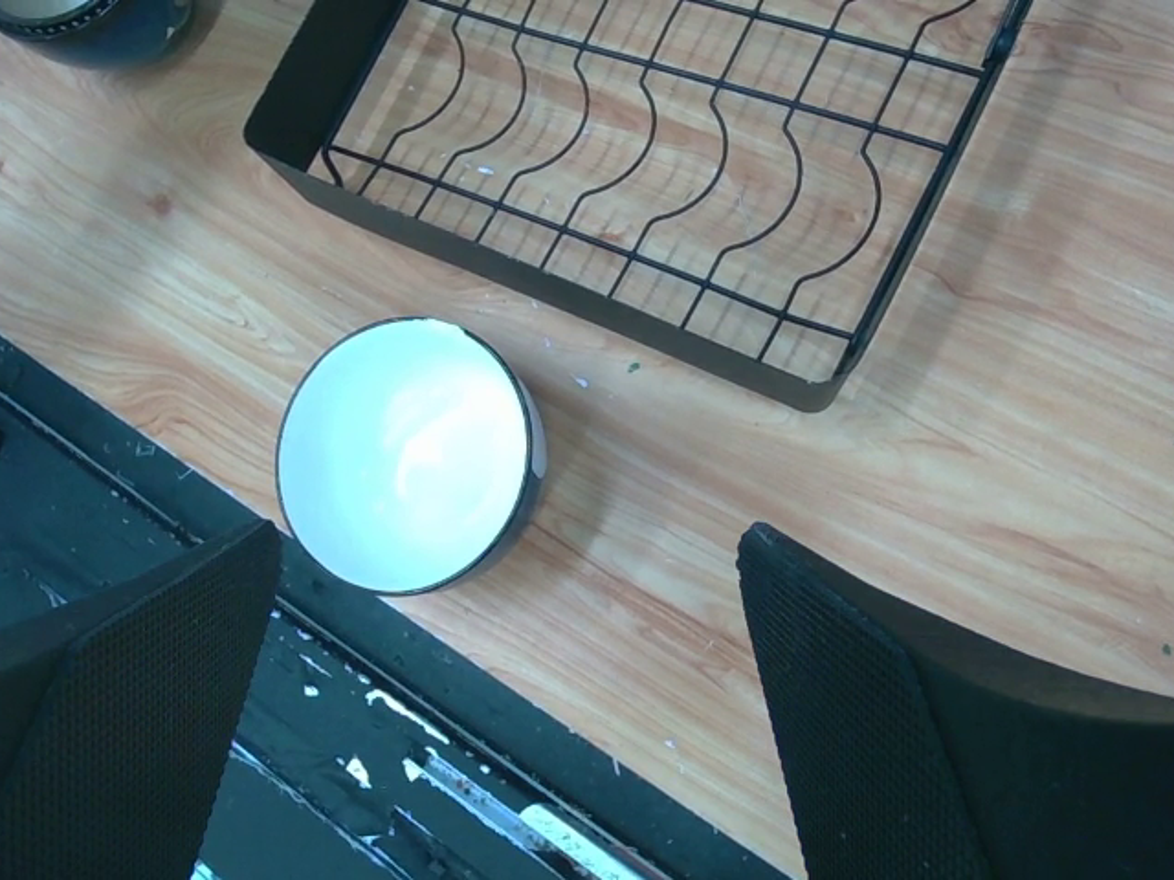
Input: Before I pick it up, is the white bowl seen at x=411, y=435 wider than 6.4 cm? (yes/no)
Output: yes
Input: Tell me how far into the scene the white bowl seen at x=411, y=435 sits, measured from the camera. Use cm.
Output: about 35.8 cm
